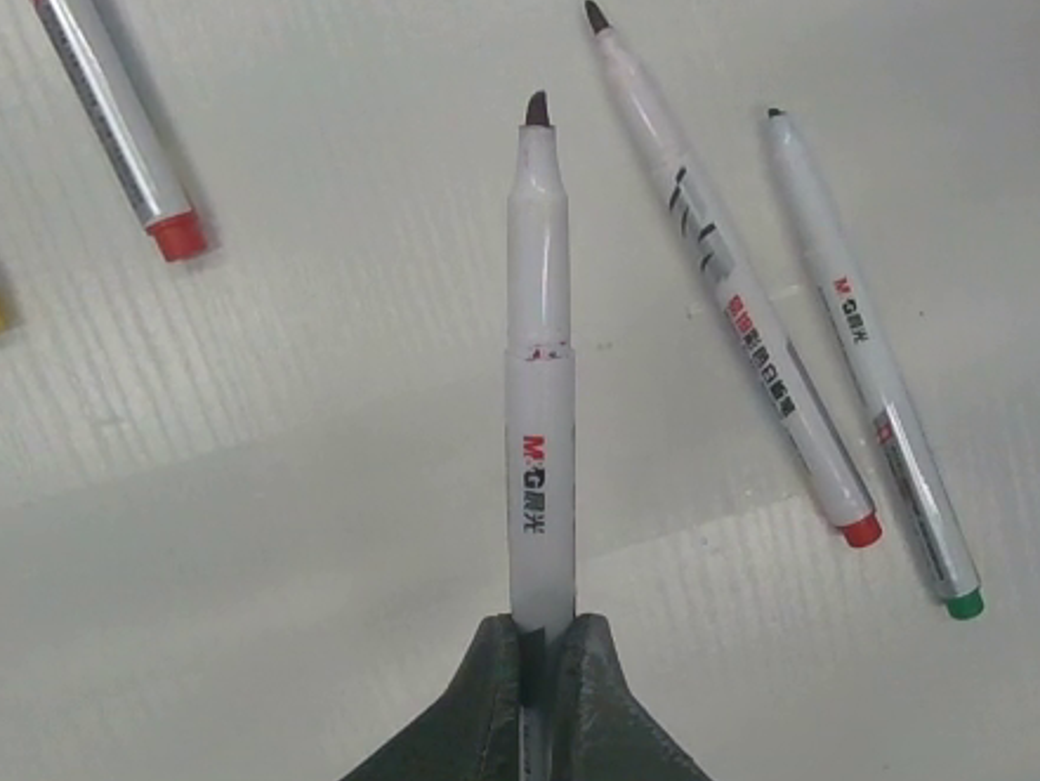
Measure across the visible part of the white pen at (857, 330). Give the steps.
Actual size ≈ 12.9 cm
Opposite edges: (771, 109), (970, 617)
Size in the image = √((970 − 771)² + (617 − 109)²) = 546 px
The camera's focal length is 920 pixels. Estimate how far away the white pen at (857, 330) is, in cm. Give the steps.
Distance from the camera = focal length × actual size / size in the image = 920 × 12.9 / 546 = 21.7 cm
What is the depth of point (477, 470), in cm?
20.8
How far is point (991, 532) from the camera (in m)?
0.230
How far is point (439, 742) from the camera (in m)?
0.094
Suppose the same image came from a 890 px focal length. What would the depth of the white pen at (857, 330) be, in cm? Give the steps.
Distance from the camera = focal length × actual size / size in the image = 890 × 12.9 / 546 = 21.0 cm
